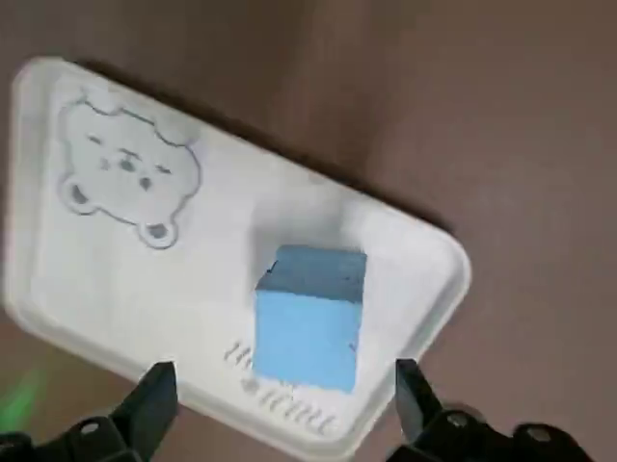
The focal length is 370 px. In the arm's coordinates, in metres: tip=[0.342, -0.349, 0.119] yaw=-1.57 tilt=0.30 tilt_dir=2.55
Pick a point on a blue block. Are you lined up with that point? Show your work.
Blue block: pixel (306, 334)
Going straight down, the gripper lands at: (311, 296)
Gap right in the image: about -0.002 m
Gap up in the image: about -0.022 m
Image right, in the arm's axes = (cos(yaw), sin(yaw)) = (cos(-1.57), sin(-1.57)) = (0.001, -1.000)
Image up, in the arm's axes = (-sin(yaw), cos(yaw)) = (1.000, 0.001)
Move = gap right * image right + gap up * image up = -0.002 * (0.001, -1.000) + (-0.022) * (1.000, 0.001) = (-0.022, 0.002) m
Target = tip + move = (0.342, -0.349) + (-0.022, 0.002) = (0.320, -0.347) m
Length of the move = sqrt((-0.022)^2 + 0.002^2) = 0.022 m
Lined up (within 0.02 m)? 0.022 >= 0.02, so no
